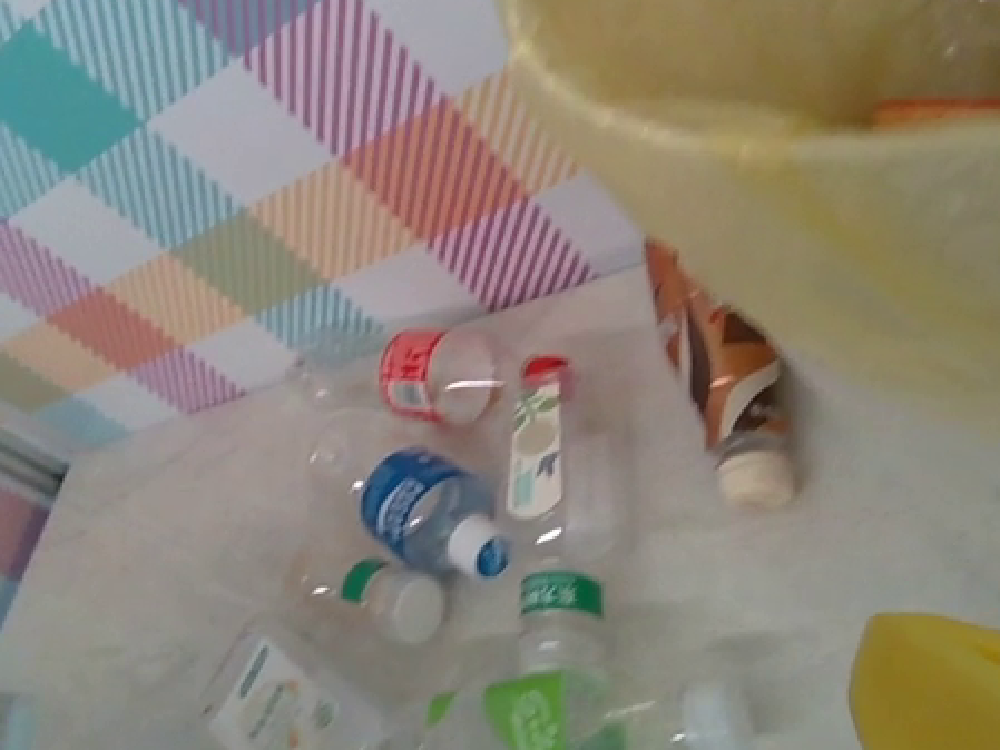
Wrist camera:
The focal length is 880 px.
Ignoring sideways offset, the bottle at <426, 508> is ahead of the fingertips along the tool axis by thirty-three centimetres.
